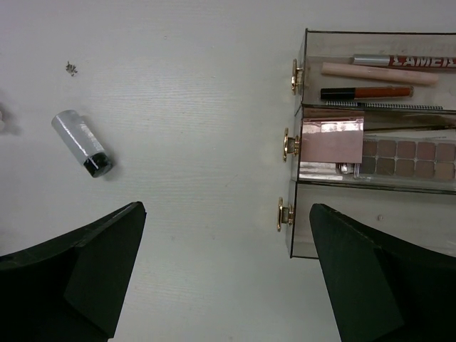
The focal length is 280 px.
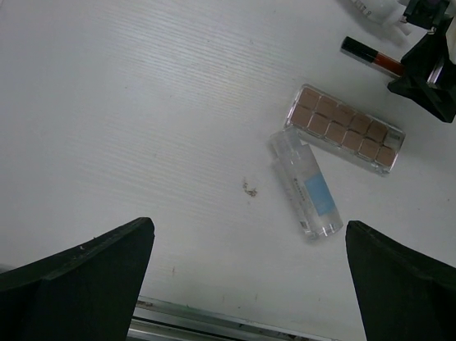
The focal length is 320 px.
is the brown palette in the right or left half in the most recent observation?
right
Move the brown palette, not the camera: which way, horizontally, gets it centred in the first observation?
left
